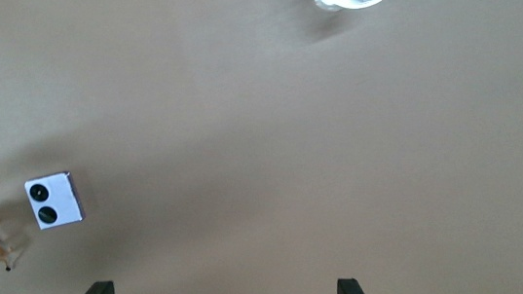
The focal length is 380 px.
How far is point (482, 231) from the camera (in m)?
0.63
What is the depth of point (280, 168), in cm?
61.0
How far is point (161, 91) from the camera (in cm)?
58.7
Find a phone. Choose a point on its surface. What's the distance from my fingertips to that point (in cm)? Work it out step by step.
Where the fingertips would meet: at (226, 286), depth ≈ 16.4 cm
Phone: at (56, 200), depth ≈ 61.0 cm
Forward = object depth - fingertip depth = 61.0 - 16.4 = 44.6 cm
Right of the fingertips ≈ -30.8 cm
Down from the fingertips ≈ 2.3 cm
Total distance = √(forward² + right² + down²) = √(44.6² + (-30.8)² + 2.3²) = 54.3 cm
